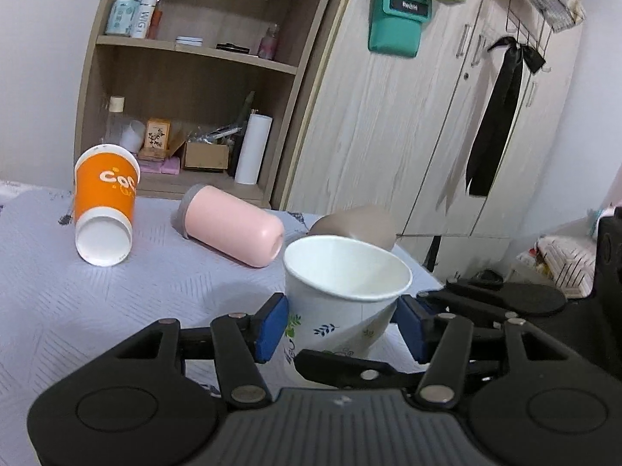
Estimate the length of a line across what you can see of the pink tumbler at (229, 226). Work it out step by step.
True size ≈ 5.7 cm
Opposite edges: (219, 250), (242, 200)
Apparent size = √((242 - 219)² + (250 - 200)²) = 55 px
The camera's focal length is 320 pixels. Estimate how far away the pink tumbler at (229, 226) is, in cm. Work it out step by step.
Distance from the camera = focal length × true size / apparent size = 320 × 5.7 / 55 = 33.2 cm
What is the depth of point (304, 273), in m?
0.168
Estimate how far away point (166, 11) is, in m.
0.627
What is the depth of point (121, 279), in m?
0.236
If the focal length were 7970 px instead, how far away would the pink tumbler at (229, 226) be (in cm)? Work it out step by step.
Distance from the camera = focal length × true size / apparent size = 7970 × 5.7 / 55 = 826.0 cm
